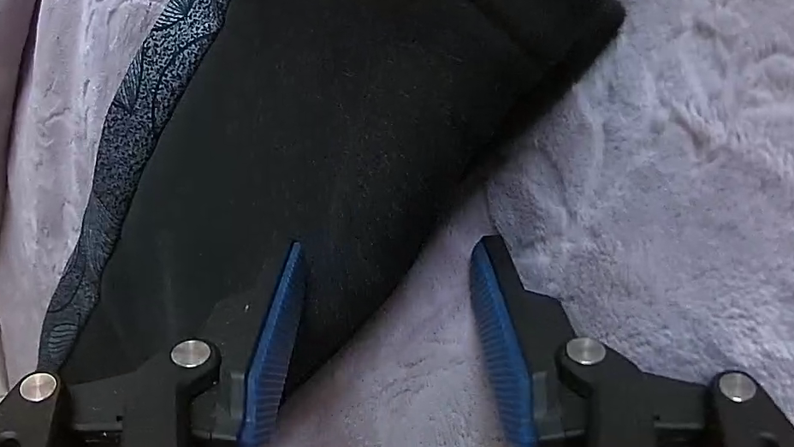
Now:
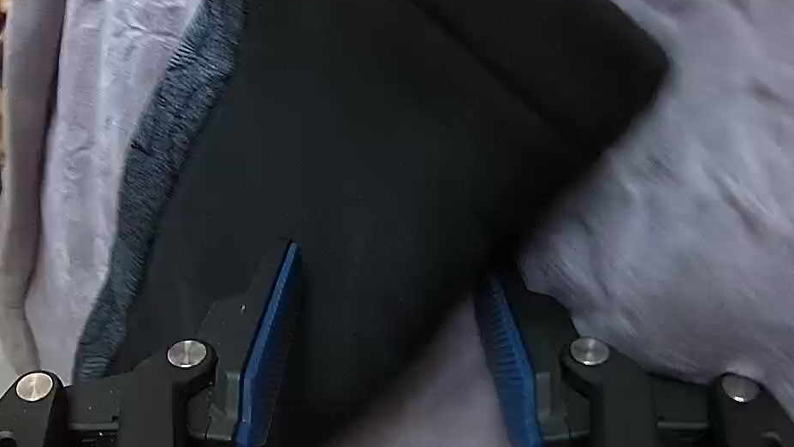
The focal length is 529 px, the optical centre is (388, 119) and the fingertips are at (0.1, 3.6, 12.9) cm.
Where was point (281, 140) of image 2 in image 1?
[272, 88]
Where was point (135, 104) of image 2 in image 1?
[116, 66]
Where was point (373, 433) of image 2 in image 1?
[351, 371]
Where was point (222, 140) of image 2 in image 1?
[206, 95]
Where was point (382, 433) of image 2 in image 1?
[359, 370]
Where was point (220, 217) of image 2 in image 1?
[208, 165]
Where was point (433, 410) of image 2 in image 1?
[409, 341]
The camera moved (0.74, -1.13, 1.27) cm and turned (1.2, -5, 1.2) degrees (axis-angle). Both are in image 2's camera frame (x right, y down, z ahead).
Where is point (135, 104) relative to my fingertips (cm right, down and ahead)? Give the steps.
Match in image 1: (116, 66)
Lens distortion: too large to triangulate
Depth by eye ≈ 23.3 cm
Right of the camera ≈ -12.2 cm
Down from the camera ≈ -0.8 cm
From the fingertips = (right, down, depth) - fingertips = (-12.2, -0.8, 23.3) - (0.1, 3.6, 12.9) = (-12.3, -4.4, 10.4) cm
If I closed now, would that point be between the fingertips? no
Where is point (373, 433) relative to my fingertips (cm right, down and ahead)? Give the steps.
Match in image 1: (351, 371)
Lens distortion: too large to triangulate
Depth by eye ≈ 12.3 cm
Right of the camera ≈ -0.4 cm
Down from the camera ≈ 8.4 cm
From the fingertips = (right, down, depth) - fingertips = (-0.4, 8.4, 12.3) - (0.1, 3.6, 12.9) = (-0.5, 4.8, -0.6) cm
If I closed now, would that point be between the fingertips? no
